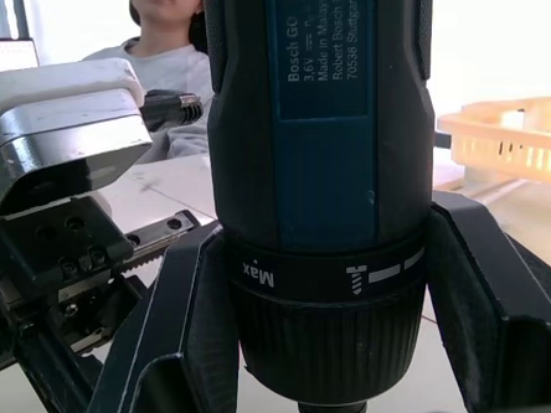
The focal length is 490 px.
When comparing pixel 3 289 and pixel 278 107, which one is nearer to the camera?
pixel 278 107

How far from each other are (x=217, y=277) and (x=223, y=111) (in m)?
0.028

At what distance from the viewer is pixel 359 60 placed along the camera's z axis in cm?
6.4

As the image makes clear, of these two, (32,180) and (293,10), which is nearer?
(293,10)

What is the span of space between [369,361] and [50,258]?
0.108 m

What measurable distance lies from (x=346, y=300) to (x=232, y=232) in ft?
0.071

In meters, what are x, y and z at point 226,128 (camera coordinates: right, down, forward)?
(-0.007, -0.012, 0.073)

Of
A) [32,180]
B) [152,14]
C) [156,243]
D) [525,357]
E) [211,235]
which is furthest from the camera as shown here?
[152,14]

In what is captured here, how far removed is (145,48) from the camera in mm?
1000

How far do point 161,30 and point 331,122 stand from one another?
1.006 meters

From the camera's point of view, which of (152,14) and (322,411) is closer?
(322,411)

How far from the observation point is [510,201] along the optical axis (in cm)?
52.5

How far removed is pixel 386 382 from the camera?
0.090 m

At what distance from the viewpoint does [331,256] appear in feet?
0.242

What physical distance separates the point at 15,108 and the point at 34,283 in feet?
0.177

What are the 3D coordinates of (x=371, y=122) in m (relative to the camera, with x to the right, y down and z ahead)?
(0.013, -0.012, 0.067)

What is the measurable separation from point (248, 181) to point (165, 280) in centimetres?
2.0

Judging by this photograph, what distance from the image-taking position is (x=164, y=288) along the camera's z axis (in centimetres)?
7.2

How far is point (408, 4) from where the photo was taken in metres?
0.064

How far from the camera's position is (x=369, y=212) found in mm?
72

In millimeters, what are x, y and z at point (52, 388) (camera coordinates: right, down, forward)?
(-65, 53, 140)

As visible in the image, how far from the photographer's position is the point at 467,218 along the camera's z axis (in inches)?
3.00

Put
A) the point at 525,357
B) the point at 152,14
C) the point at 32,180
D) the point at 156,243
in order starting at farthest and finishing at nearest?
the point at 152,14, the point at 156,243, the point at 32,180, the point at 525,357
